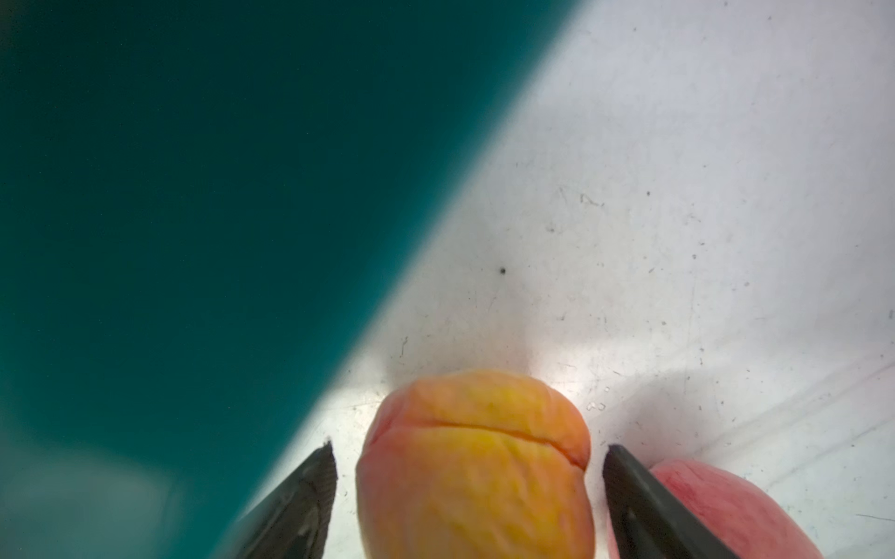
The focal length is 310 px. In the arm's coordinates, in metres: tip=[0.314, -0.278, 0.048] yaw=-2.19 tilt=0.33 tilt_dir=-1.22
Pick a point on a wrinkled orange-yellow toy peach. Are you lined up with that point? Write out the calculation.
Wrinkled orange-yellow toy peach: pixel (476, 488)
Spot straight below the gripper: (463, 458)
Error right in the picture ≈ 0.000 m
Error up in the picture ≈ 0.011 m (measured in the arm's xy plane; from this camera angle, the point appears below the landing spot)
Picture right, in the arm's axes = (cos(yaw), sin(yaw)) = (cos(-2.19), sin(-2.19)) = (-0.580, -0.814)
Picture up, in the arm's axes = (-sin(yaw), cos(yaw)) = (0.814, -0.580)
Move = error right × picture right + error up × picture up = 0.000 × (-0.580, -0.814) + 0.011 × (0.814, -0.580) = (0.009, -0.006) m
Target = tip + move = (0.314, -0.278) + (0.009, -0.006) = (0.323, -0.284) m
Length of the move = √(0.009² + (-0.006)²) = 0.011 m
Lined up (within 0.02 m)? 0.011 < 0.02, so yes
